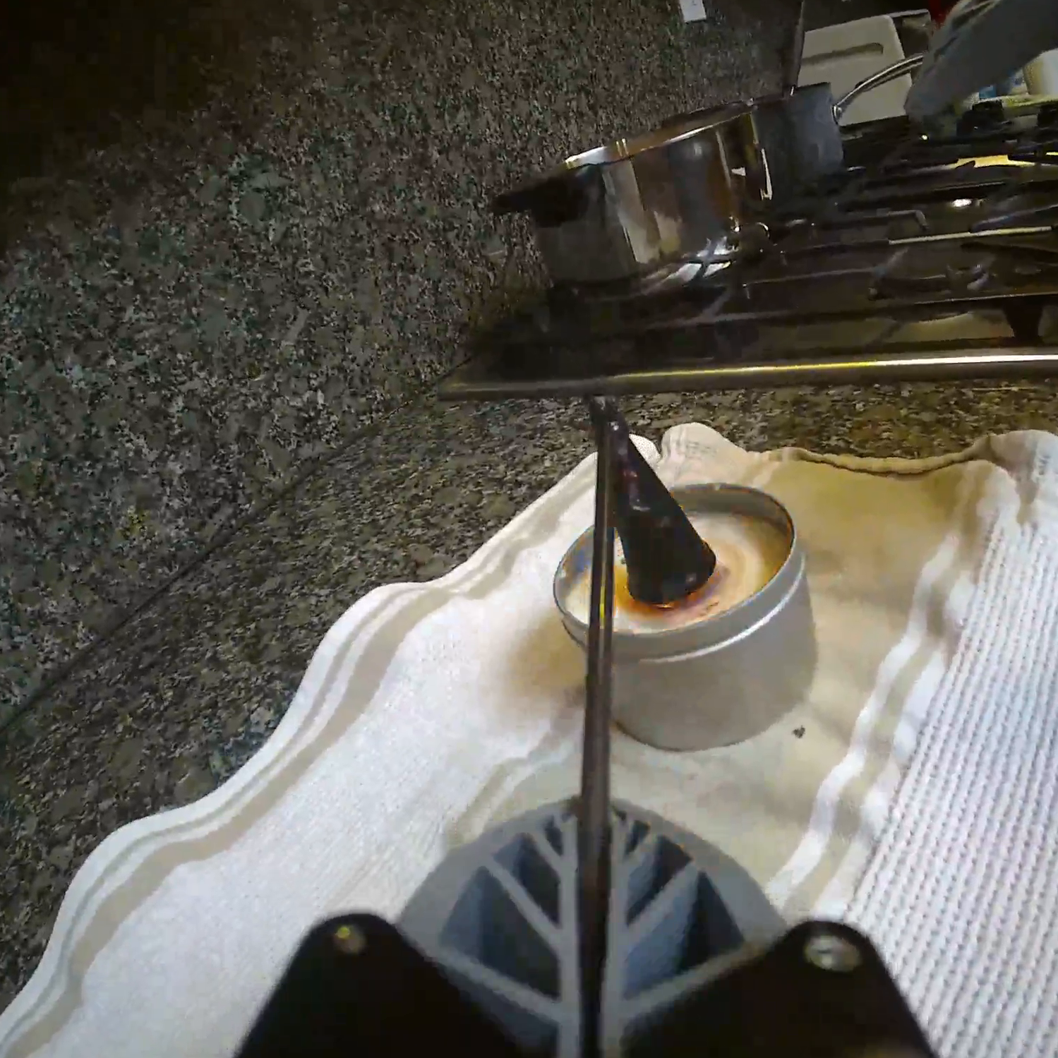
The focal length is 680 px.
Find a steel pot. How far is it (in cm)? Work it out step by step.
Pixel: (673, 197)
Edges: (539, 247), (763, 168)
Size in pixels = √((763 - 539)² + (247 - 168)²) = 238 px
True size ≈ 18.0 cm
Depth = focal length × true size / size in pixels = 680 × 18.0 / 238 = 51.4 cm
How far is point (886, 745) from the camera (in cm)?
19.6
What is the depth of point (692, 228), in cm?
49.1
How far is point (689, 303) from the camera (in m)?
0.486
